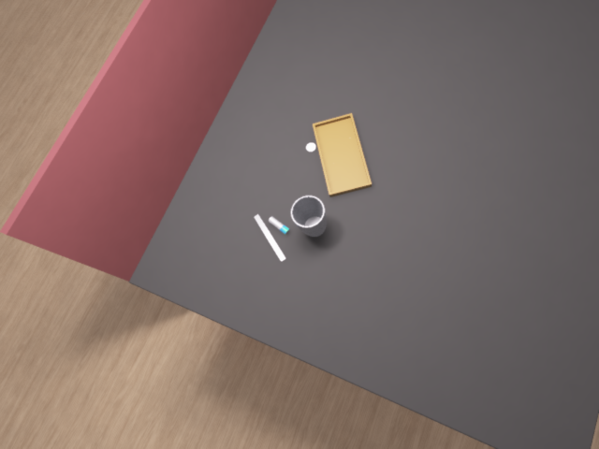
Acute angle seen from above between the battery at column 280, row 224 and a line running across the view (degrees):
40
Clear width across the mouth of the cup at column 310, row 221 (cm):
6.2
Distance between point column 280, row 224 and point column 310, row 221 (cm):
6.5
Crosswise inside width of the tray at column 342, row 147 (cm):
8.4
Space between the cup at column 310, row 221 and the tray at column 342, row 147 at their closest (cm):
4.6
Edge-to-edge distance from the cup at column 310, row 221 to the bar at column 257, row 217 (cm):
6.4
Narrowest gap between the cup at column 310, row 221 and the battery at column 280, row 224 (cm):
2.8
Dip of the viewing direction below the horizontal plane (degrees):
68
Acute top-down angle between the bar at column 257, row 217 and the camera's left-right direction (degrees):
59
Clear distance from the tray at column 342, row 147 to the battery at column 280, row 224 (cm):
11.3
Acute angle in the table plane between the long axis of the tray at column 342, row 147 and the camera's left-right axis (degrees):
79
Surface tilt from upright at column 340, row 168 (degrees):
90
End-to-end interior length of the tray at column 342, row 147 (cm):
17.5
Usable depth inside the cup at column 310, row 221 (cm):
8.9
